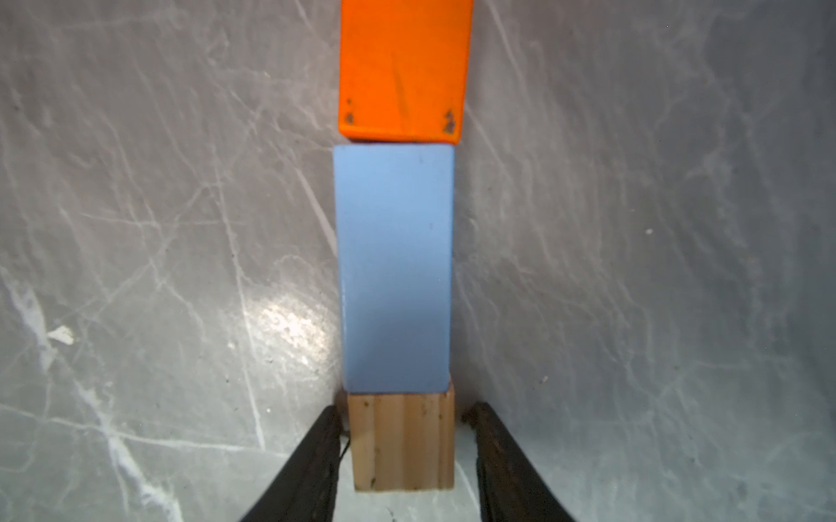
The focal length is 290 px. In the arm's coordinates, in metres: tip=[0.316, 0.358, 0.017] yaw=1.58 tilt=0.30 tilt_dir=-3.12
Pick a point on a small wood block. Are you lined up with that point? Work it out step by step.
Small wood block: pixel (403, 443)
Going straight down, the gripper lands at: (411, 421)
Gap right in the picture: about -0.003 m
Gap up in the picture: about 0.003 m
Picture right, in the arm's axes = (cos(yaw), sin(yaw)) = (cos(1.58), sin(1.58)) = (-0.009, 1.000)
Picture up, in the arm's axes = (-sin(yaw), cos(yaw)) = (-1.000, -0.009)
Move = gap right * picture right + gap up * picture up = -0.003 * (-0.009, 1.000) + 0.003 * (-1.000, -0.009) = (-0.003, -0.003) m
New position = tip + move = (0.316, 0.358) + (-0.003, -0.003) = (0.313, 0.355) m
Length of the move = sqrt((-0.003)^2 + (-0.003)^2) = 0.004 m
Lined up (within 0.02 m)? 0.004 < 0.02, so yes
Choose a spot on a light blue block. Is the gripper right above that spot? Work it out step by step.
Light blue block: pixel (395, 271)
Going straight down, the gripper lands at: (411, 421)
Gap right in the picture: about -0.005 m
Gap up in the picture: about 0.049 m
Picture right, in the arm's axes = (cos(yaw), sin(yaw)) = (cos(1.58), sin(1.58)) = (-0.009, 1.000)
Picture up, in the arm's axes = (-sin(yaw), cos(yaw)) = (-1.000, -0.009)
Move = gap right * picture right + gap up * picture up = -0.005 * (-0.009, 1.000) + 0.049 * (-1.000, -0.009) = (-0.049, -0.005) m
New position = tip + move = (0.316, 0.358) + (-0.049, -0.005) = (0.267, 0.353) m
Length of the move = sqrt((-0.049)^2 + (-0.005)^2) = 0.049 m
Lined up (within 0.02 m)? 0.049 >= 0.02, so no
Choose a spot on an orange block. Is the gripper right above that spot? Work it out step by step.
Orange block: pixel (403, 68)
Going straight down, the gripper lands at: (411, 421)
Gap right in the picture: about -0.003 m
Gap up in the picture: about 0.093 m
Picture right, in the arm's axes = (cos(yaw), sin(yaw)) = (cos(1.58), sin(1.58)) = (-0.009, 1.000)
Picture up, in the arm's axes = (-sin(yaw), cos(yaw)) = (-1.000, -0.009)
Move = gap right * picture right + gap up * picture up = -0.003 * (-0.009, 1.000) + 0.093 * (-1.000, -0.009) = (-0.093, -0.004) m
New position = tip + move = (0.316, 0.358) + (-0.093, -0.004) = (0.223, 0.354) m
Length of the move = sqrt((-0.093)^2 + (-0.004)^2) = 0.093 m
Lined up (within 0.02 m)? 0.093 >= 0.02, so no
